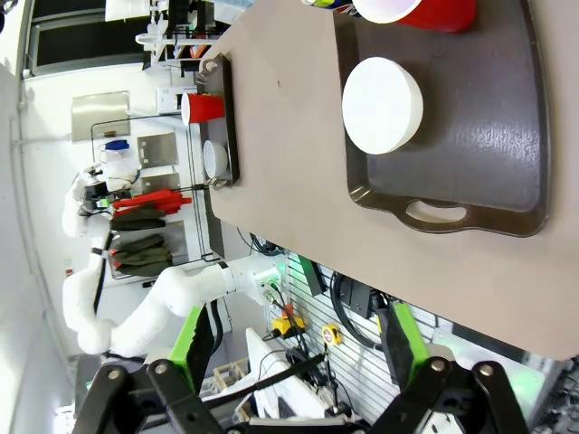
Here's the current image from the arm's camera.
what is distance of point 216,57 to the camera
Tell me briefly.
Roughly 86 cm from the viewpoint.
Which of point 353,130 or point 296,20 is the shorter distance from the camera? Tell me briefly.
Point 353,130.
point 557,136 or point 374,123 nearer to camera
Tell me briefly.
Point 557,136 sits closer.
